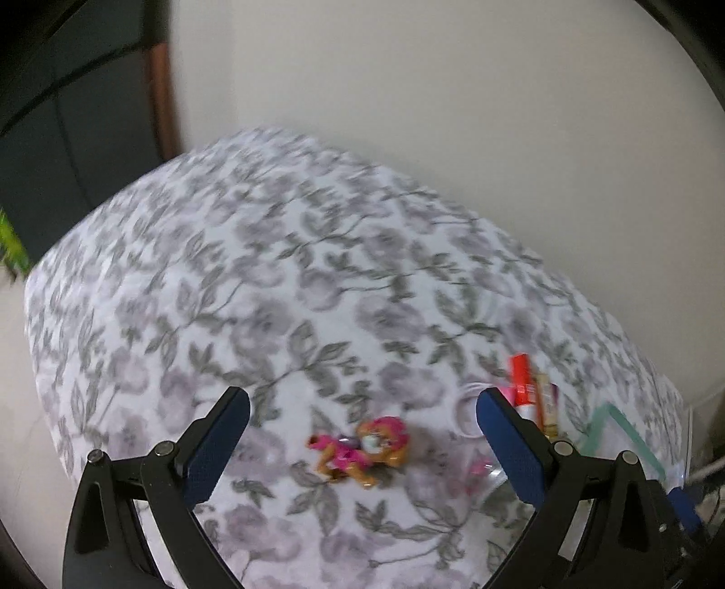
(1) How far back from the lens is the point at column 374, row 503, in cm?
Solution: Roughly 18.7 centimetres
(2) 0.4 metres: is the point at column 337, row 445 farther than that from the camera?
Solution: No
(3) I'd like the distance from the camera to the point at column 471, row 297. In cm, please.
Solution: Roughly 31.7 centimetres
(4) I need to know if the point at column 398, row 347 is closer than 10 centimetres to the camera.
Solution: No
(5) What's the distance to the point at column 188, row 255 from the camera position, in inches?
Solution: Roughly 11.8 inches
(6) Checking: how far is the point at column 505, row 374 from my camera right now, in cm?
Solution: Roughly 26.8 centimetres
